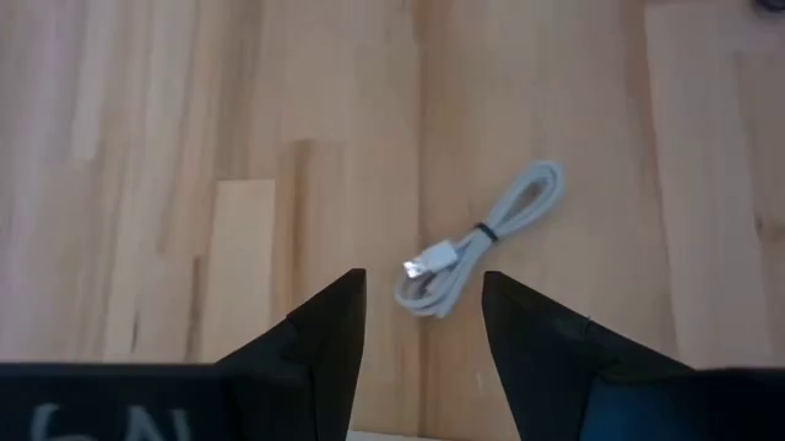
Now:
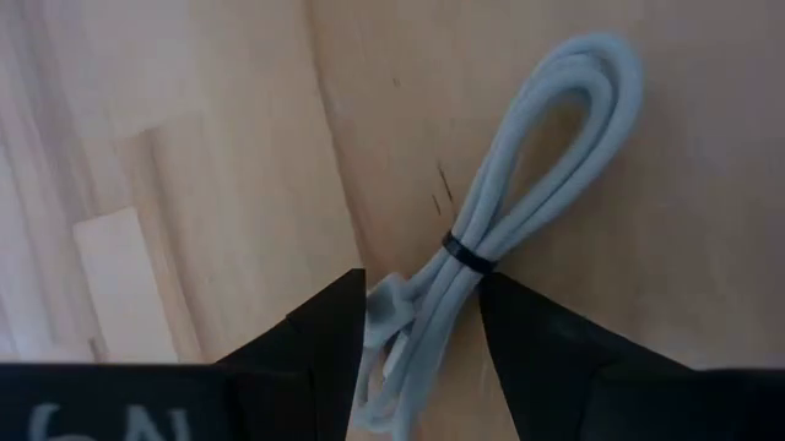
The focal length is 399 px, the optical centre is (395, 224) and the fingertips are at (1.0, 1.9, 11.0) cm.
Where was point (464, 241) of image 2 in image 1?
[490, 226]
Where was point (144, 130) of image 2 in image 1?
[302, 139]
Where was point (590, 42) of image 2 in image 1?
[547, 164]
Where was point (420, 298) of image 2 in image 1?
[462, 251]
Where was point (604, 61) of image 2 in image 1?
[552, 172]
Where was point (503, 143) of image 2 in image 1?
[517, 191]
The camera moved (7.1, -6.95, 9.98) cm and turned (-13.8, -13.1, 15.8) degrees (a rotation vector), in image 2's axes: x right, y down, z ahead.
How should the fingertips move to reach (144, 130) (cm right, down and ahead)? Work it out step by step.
In image 1: (302, 139)
Lens distortion: small
With the camera's turn undone = (302, 139) rotated by (13.8, 13.1, -15.8) degrees = (357, 55)
Shift in x = 357 - 144 = 213 px
Pixels from centre = 357 - 395 = -38 px
Depth = (focal length * move right - pixels from centre * move ahead) / shift = (399 * 7.1 - (-38) * 9.98) / 213 = (2832.9 - (-379.24)) / 213 = 3212.14 / 213 = 15.1 cm
Right of the camera = (x - centre x) * depth / focal length = (144 - 395) * 15.1 / 399 = -9.5 cm
Down from the camera = (y - centre y) * depth / focal length = (130 - 224) * 15.1 / 399 = -3.6 cm
From the fingertips = (right, down, depth) - fingertips = (-9.5, -3.6, 15.1) - (1.0, 1.9, 11.0) = (-10.5, -5.5, 4.1) cm
Would closing now pinch that exact spot? no
